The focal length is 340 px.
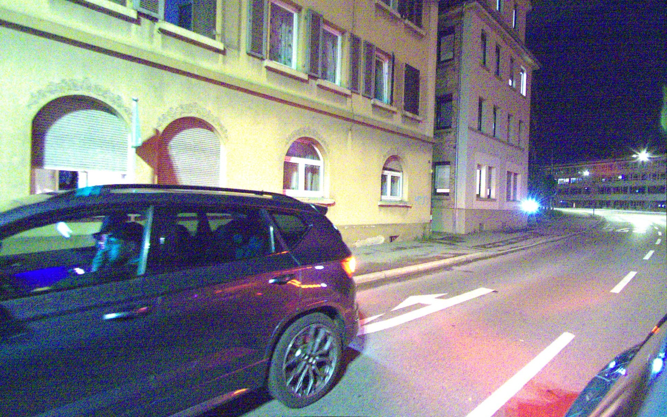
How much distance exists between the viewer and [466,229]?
15.7 m

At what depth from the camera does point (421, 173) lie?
42.8ft

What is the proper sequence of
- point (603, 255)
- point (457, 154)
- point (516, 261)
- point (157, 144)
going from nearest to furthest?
1. point (157, 144)
2. point (516, 261)
3. point (603, 255)
4. point (457, 154)

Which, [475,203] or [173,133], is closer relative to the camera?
[173,133]

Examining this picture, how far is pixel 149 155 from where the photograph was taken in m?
6.43

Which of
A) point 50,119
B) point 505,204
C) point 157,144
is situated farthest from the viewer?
point 505,204

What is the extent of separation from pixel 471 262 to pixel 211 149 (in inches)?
271

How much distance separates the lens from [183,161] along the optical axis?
7080 millimetres

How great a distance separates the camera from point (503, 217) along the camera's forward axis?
61.5ft

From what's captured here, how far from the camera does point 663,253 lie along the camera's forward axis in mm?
10958

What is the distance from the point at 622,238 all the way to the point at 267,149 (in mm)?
16160

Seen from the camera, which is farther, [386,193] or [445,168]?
[445,168]

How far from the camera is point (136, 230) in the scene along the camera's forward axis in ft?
7.22

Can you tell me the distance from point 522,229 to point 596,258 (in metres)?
8.74

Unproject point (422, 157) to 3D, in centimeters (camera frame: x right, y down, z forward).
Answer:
(358, -171, 1314)

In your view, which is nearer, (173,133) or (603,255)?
(173,133)

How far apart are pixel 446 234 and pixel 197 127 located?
11.1m

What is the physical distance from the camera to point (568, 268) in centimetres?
825

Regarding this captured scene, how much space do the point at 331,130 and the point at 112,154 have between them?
17.8ft

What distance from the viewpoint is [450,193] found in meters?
16.4

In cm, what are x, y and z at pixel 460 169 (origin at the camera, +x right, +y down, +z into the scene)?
(605, -155, 1592)

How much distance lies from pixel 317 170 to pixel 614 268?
7793mm

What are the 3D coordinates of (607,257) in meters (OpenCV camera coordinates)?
(8.03, 1.48, 9.93)
